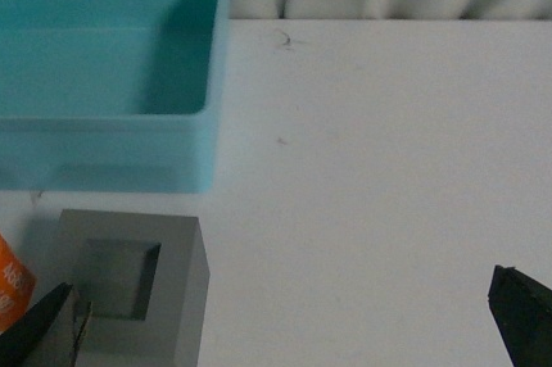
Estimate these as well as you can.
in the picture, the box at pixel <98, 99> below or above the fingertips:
above
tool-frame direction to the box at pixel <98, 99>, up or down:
down
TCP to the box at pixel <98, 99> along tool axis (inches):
14.9
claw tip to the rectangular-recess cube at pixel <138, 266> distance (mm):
205
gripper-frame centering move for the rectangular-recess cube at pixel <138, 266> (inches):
2.3 to the left, then 4.9 down
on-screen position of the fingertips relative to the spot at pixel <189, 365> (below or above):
above
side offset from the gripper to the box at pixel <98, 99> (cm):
12.7 to the left
